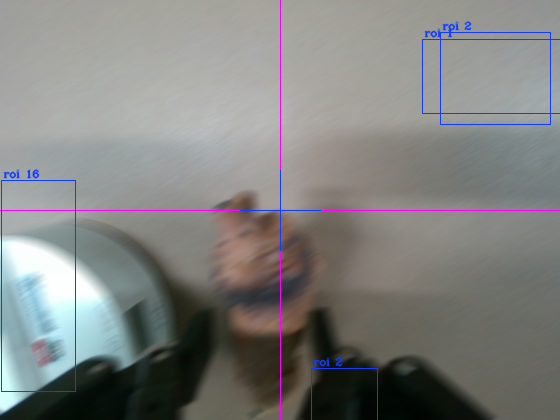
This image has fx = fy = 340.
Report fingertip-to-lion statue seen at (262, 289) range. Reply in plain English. Something like 73 millimetres.
